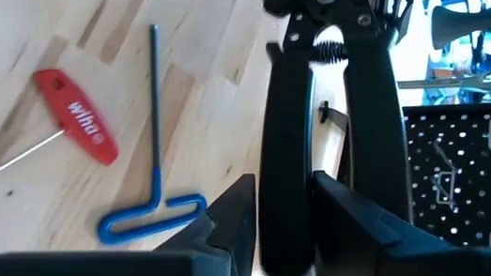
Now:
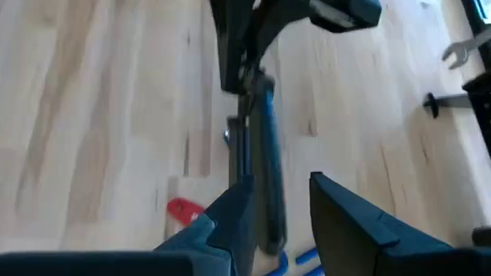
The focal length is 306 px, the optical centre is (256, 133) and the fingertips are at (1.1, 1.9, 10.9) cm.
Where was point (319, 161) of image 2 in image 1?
[229, 112]
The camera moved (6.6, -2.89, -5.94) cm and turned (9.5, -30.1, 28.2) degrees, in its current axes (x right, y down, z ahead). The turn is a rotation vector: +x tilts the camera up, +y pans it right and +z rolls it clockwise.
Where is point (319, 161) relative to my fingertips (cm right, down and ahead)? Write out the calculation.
Same point in image 1: (229, 112)
Lens distortion: small
Without the rotation = (229, 112) rotated by (-9.5, 30.1, -28.2) degrees = (398, 137)
Parallax in x = 398 − 319 = 79 px
Pixels from centre = 398 − 256 = 142 px
Depth = (focal length × move right − pixels from centre × move ahead) / parallax = (306 × 6.6 − 142 × (-5.94)) / 79 = (2019.6 − (-843.48)) / 79 = 2863.08 / 79 = 36.2 cm
Right of the camera = (x − centre x) × depth / focal length = (319 − 256) × 36.2 / 306 = 7.5 cm
Down from the camera = (y − centre y) × depth / focal length = (161 − 133) × 36.2 / 306 = 3.3 cm
Offset = (right, down, depth) − fingertips = (7.5, 3.3, 36.2) − (1.1, 1.9, 10.9) = (6.4, 1.4, 25.3) cm
Between the fingers? no
